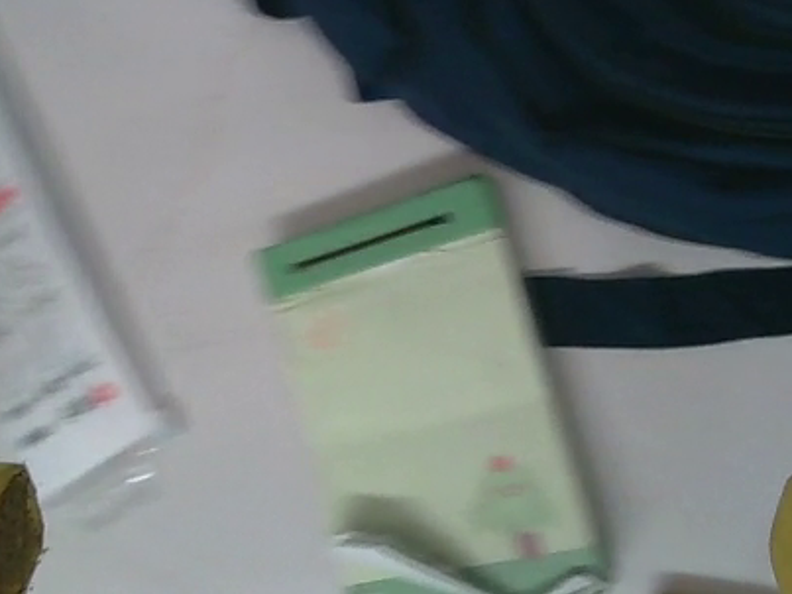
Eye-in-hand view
Lateral offset direction of the dark strap relative to the TCP: left or right? Horizontally, the dark strap is offset from the gripper to the right.
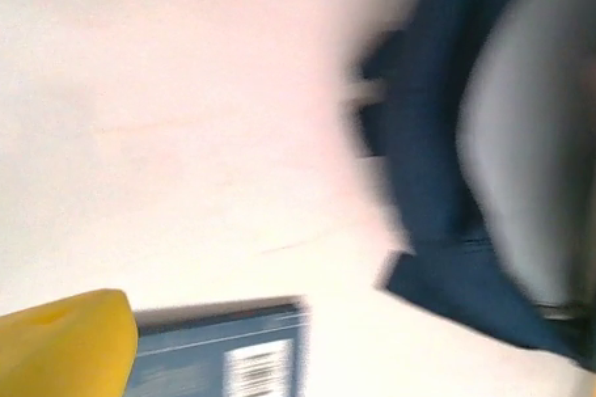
Lateral offset direction of the blue booklet seen at [218, 372] relative to the TCP: left or right? Horizontally, the blue booklet seen at [218, 372] is offset from the gripper to the left.
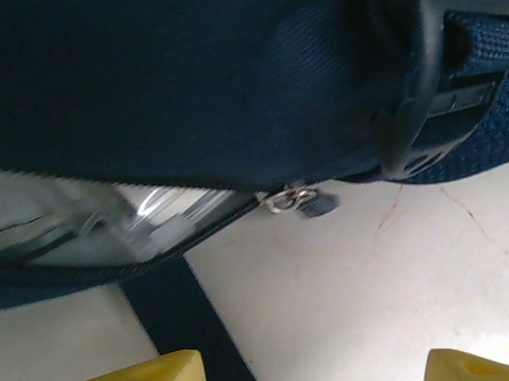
Lateral offset direction of the strap seen at [210, 342] relative to the TCP: left or right? Horizontally, the strap seen at [210, 342] is offset from the gripper to the left.
